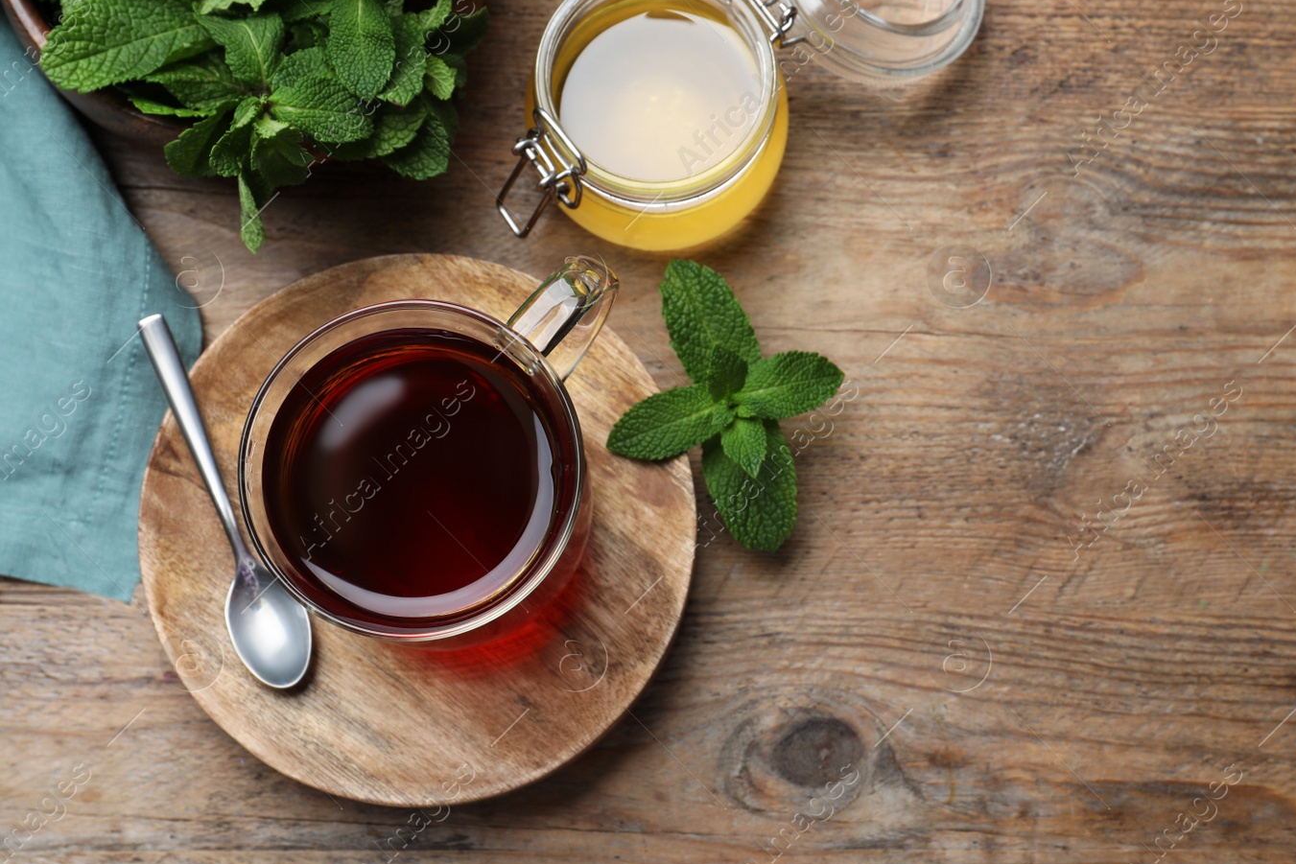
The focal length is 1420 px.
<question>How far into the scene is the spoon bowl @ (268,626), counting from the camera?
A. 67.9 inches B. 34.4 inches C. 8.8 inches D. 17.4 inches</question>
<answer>D. 17.4 inches</answer>
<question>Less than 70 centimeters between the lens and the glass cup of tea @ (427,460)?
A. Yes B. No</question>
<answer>A. Yes</answer>
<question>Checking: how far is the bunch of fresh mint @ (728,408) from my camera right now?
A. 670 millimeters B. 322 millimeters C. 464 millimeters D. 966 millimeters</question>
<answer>C. 464 millimeters</answer>
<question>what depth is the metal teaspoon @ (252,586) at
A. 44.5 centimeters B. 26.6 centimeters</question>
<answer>A. 44.5 centimeters</answer>
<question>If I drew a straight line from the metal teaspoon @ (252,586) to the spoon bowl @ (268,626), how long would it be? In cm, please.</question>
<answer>1.4 centimeters</answer>
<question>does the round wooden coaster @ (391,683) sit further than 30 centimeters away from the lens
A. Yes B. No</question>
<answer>A. Yes</answer>
